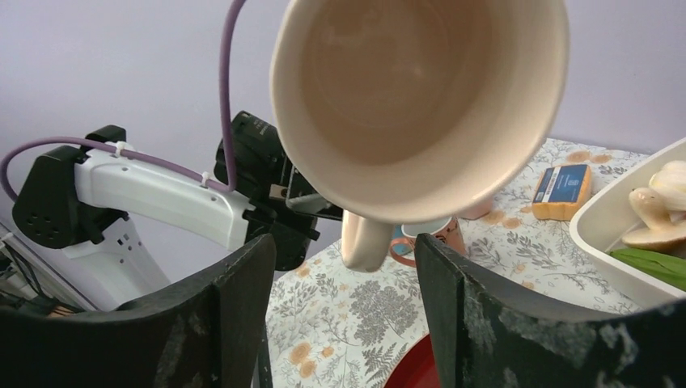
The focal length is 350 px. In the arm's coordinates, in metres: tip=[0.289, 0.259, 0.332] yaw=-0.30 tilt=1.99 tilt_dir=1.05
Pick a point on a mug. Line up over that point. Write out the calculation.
Mug: at (417, 82)
Spot straight below the gripper: (344, 240)
Offset right in the picture ≈ 0.056 m
Offset up in the picture ≈ 0.030 m
Picture right, in the arm's axes = (cos(yaw), sin(yaw)) = (cos(-0.30), sin(-0.30)) = (0.955, -0.296)
Picture up, in the arm's axes = (-sin(yaw), cos(yaw)) = (0.296, 0.955)
Move = offset right × picture right + offset up × picture up = 0.056 × (0.955, -0.296) + 0.030 × (0.296, 0.955) = (0.062, 0.012) m
Goal = tip + move = (0.289, 0.259) + (0.062, 0.012) = (0.351, 0.271) m
Length of the move = √(0.062² + 0.012²) = 0.063 m
Already lined up (within 0.02 m)? 0.063 ≥ 0.02, so no
